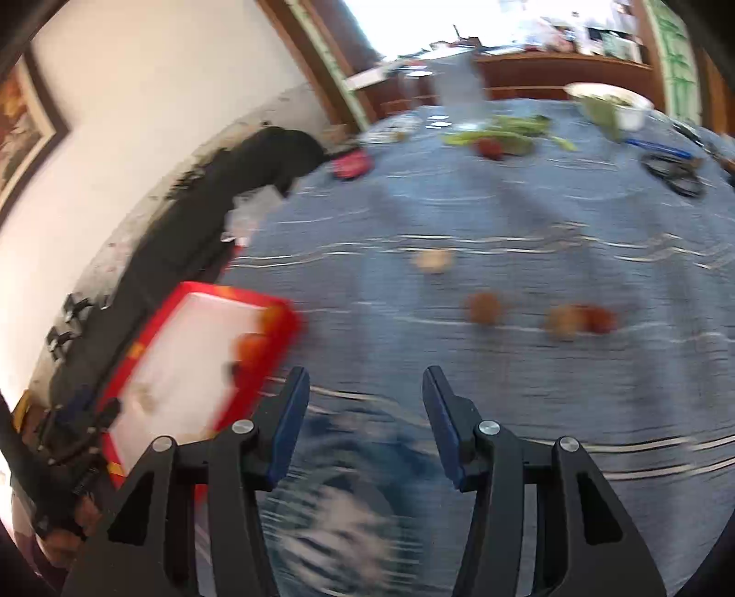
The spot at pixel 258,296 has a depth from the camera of 0.26 m.
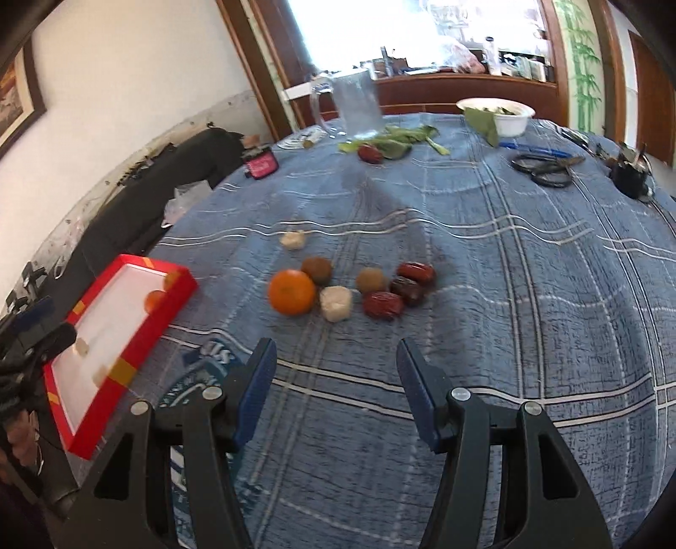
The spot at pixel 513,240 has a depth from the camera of 0.17 m.
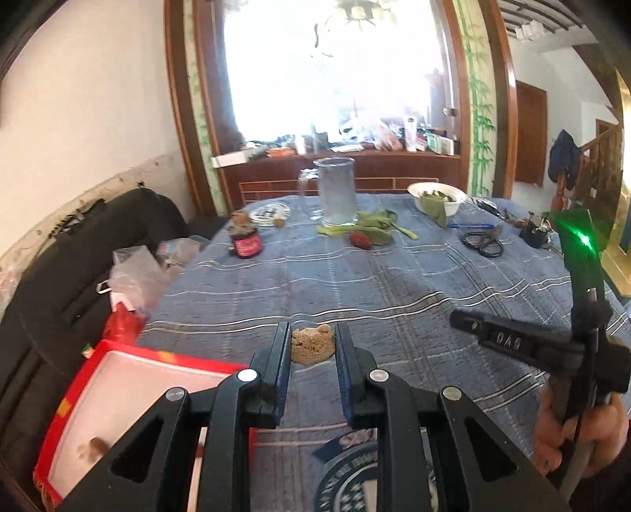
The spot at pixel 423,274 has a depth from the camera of 0.36 m.
